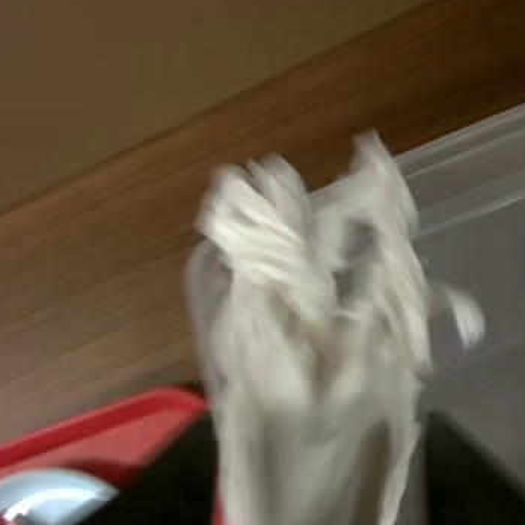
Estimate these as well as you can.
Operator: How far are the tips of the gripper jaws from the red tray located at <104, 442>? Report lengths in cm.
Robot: 28.6
